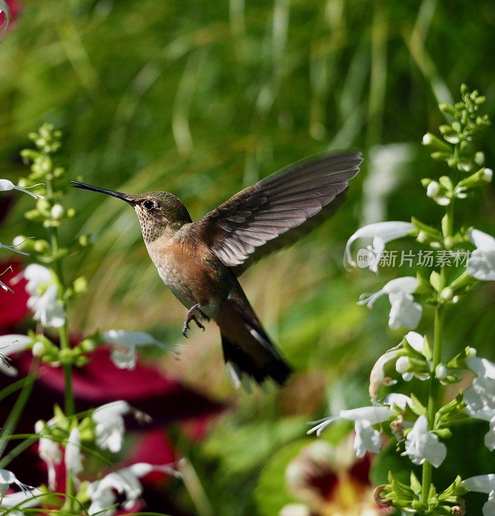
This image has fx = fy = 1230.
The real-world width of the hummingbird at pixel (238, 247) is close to 60 mm.
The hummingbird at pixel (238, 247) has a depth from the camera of 328 mm.
